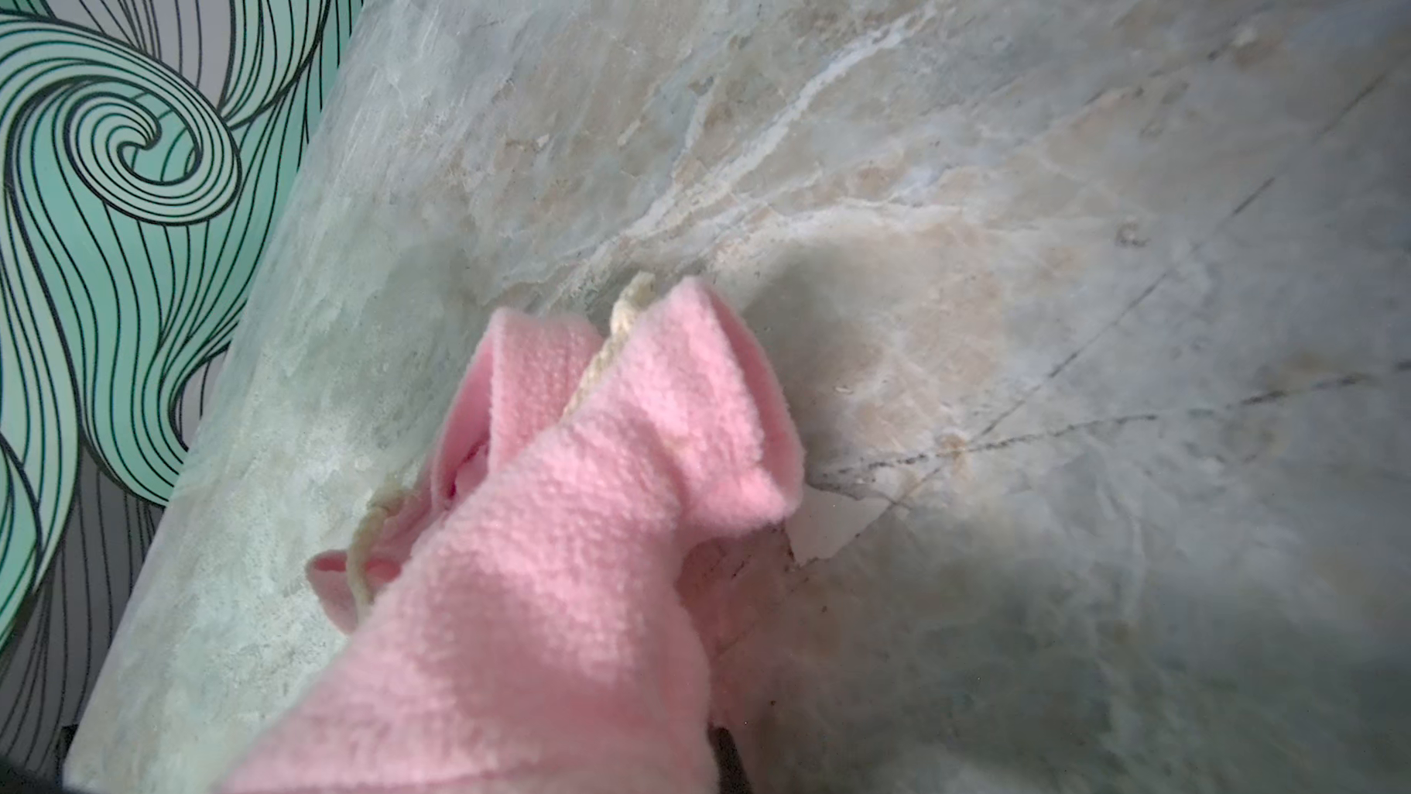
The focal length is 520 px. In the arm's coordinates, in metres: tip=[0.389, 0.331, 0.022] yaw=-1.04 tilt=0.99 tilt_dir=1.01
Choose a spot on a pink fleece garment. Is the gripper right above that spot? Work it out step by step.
Pink fleece garment: pixel (484, 776)
Going straight down, the gripper lands at: (683, 756)
Gap right in the picture ~ 0.004 m
Gap up in the picture ~ 0.003 m
Picture right, in the arm's axes = (cos(yaw), sin(yaw)) = (cos(-1.04), sin(-1.04)) = (0.506, -0.862)
Picture up, in the arm's axes = (-sin(yaw), cos(yaw)) = (0.862, 0.506)
Move = gap right * picture right + gap up * picture up = 0.004 * (0.506, -0.862) + 0.003 * (0.862, 0.506) = (0.005, -0.002) m
Target = tip + move = (0.389, 0.331) + (0.005, -0.002) = (0.394, 0.329) m
Length of the move = sqrt(0.005**2 + (-0.002)**2) = 0.005 m
Lined up (within 0.02 m)? 0.005 < 0.02, so yes
